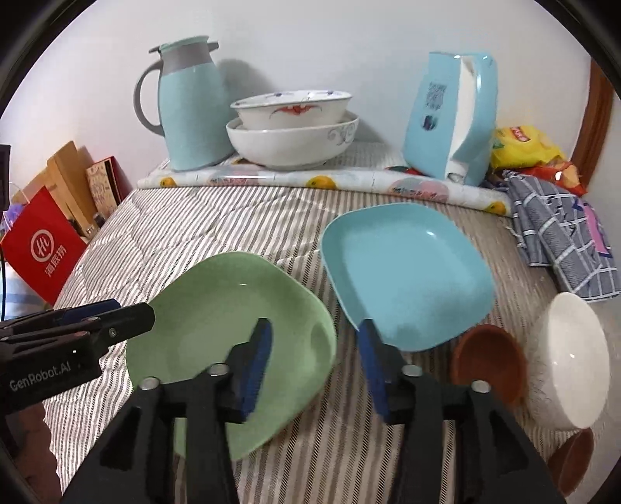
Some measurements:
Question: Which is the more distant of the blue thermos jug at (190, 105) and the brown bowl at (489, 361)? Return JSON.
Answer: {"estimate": "blue thermos jug"}

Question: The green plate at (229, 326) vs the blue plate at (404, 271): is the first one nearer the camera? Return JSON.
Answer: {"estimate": true}

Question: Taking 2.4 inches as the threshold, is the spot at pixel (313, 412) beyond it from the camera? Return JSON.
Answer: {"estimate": true}

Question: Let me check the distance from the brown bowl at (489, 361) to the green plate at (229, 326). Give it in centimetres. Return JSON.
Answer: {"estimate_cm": 21.0}

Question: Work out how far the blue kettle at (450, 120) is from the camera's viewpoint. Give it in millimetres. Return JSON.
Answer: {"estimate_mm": 234}

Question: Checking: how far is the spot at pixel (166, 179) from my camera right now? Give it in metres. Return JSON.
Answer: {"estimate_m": 0.315}

